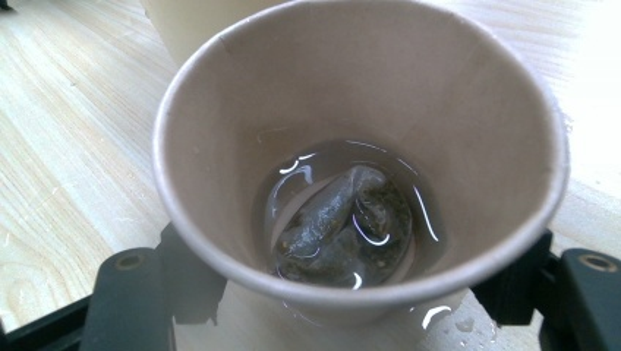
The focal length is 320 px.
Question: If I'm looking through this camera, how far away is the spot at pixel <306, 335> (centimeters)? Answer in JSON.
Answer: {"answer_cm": 11.1}

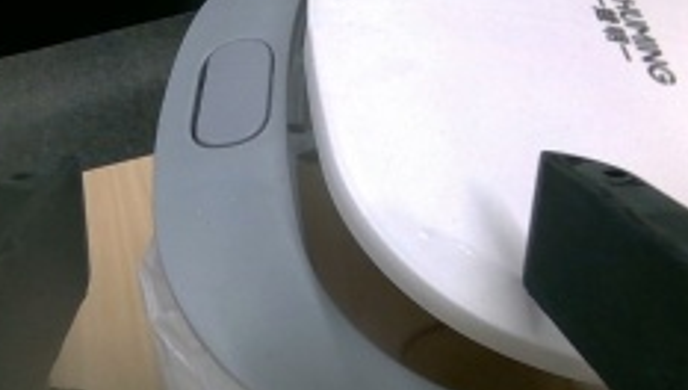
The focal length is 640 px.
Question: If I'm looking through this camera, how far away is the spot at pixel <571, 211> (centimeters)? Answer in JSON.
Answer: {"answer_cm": 9.4}

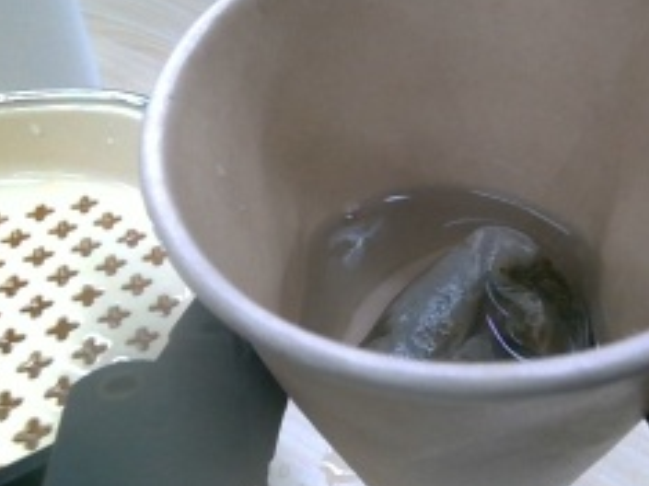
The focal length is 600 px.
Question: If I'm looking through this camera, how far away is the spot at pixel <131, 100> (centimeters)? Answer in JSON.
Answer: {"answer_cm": 18.7}

